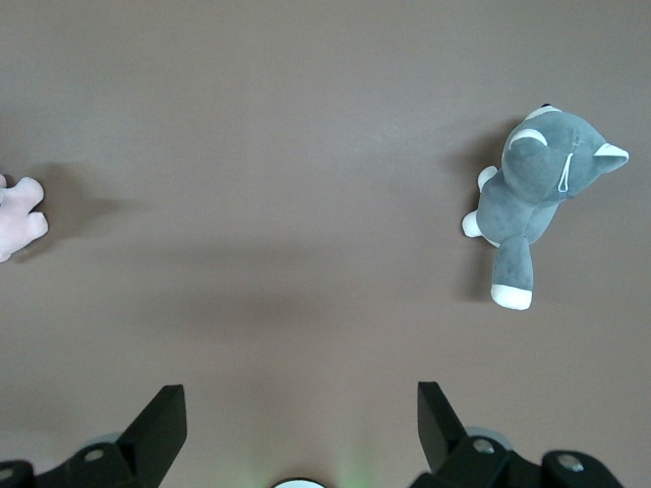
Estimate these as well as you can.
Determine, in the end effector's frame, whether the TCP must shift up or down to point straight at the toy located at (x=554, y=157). Go up.
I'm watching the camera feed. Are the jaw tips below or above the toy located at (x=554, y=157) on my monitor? In the image, the jaw tips are below the toy located at (x=554, y=157).
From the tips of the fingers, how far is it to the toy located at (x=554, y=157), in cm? 43.6 cm, roughly.
